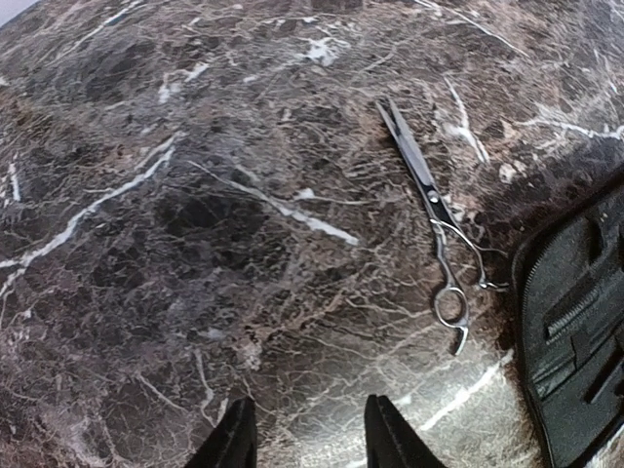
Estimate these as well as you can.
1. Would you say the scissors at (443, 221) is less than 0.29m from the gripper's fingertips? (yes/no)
Yes
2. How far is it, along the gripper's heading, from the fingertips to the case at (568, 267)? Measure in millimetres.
84mm
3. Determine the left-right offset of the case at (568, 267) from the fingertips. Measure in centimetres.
16.9cm to the right
